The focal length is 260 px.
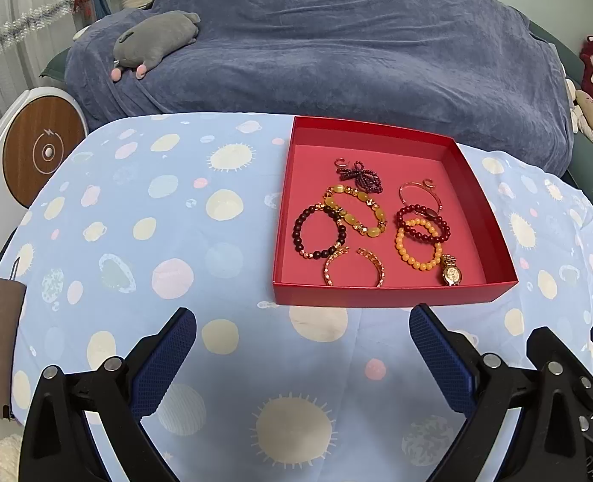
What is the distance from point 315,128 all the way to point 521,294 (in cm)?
35.5

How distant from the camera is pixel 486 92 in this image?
27.22 inches

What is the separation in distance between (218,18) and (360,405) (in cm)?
144.7

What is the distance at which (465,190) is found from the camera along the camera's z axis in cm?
29.7

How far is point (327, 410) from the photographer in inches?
7.18

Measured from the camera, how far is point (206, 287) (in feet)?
0.796

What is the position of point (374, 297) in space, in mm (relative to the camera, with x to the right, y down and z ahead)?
(64, 47, 208)

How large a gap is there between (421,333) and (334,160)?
0.965ft

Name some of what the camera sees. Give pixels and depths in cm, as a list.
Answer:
- box [389, 293]: 19.9 cm

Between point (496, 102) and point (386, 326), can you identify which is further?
point (496, 102)

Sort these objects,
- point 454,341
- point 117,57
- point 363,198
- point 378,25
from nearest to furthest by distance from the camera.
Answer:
point 454,341
point 363,198
point 117,57
point 378,25

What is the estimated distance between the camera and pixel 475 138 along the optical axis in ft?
2.385

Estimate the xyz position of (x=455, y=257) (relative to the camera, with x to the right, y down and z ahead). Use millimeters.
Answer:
(181, 21, 261)

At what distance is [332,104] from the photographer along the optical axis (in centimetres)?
74.0

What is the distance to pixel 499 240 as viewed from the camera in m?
0.226

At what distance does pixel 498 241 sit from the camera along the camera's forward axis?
22.8cm

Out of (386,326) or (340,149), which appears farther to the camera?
(340,149)

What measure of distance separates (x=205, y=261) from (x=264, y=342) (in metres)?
0.103
